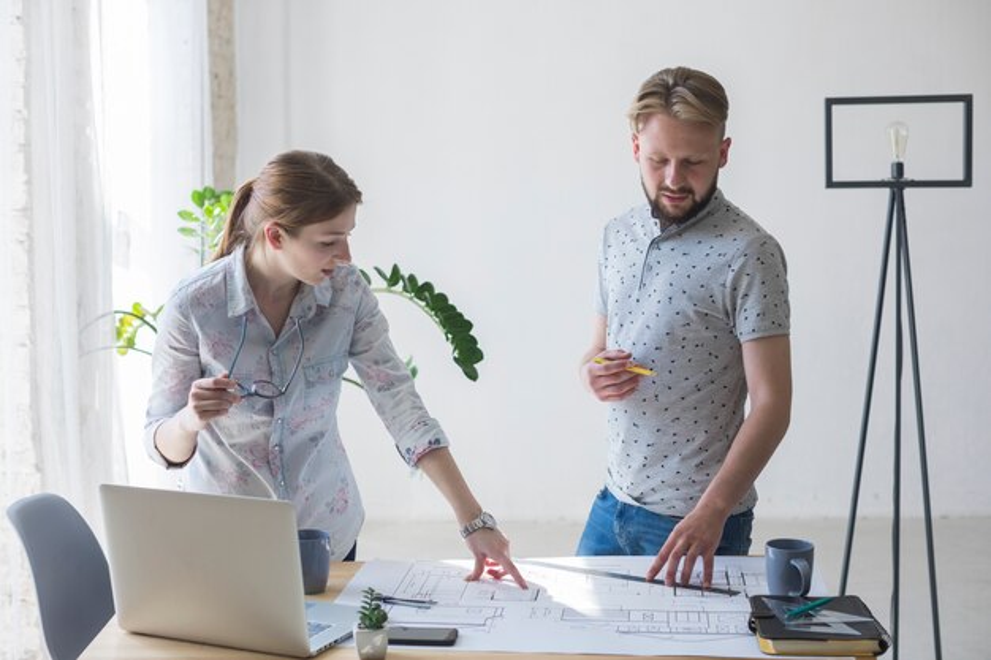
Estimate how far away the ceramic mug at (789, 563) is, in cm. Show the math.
Edge pixels: (789, 538), (789, 596)
Physical size parallel to the image plane ≈ 9.5 cm
Size in the image = 596 - 538 = 58 px
Focal length ≈ 1180 px
Distance from the camera = focal length * physical size / size in the image = 1180 * 9.5 / 58 = 193.3 cm
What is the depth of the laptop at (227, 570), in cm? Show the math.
Edge pixels: (112, 587), (355, 609)
Physical size parallel to the image plane ≈ 36.1 cm
Size in the image = sqrt((355 - 112)^2 + (609 - 587)^2) = 244 px
Distance from the camera = focal length * physical size / size in the image = 1180 * 36.1 / 244 = 174.6 cm
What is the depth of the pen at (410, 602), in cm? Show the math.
Edge pixels: (375, 597), (436, 604)
Physical size parallel to the image plane ≈ 10.2 cm
Size in the image = sqrt((436 - 375)^2 + (604 - 597)^2) = 61 px
Distance from the camera = focal length * physical size / size in the image = 1180 * 10.2 / 61 = 197.3 cm
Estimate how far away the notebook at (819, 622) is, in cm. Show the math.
Edge pixels: (748, 625), (883, 628)
Physical size parallel to the image plane ≈ 19.8 cm
Size in the image = sqrt((883 - 748)^2 + (628 - 625)^2) = 135 px
Distance from the camera = focal length * physical size / size in the image = 1180 * 19.8 / 135 = 173.1 cm
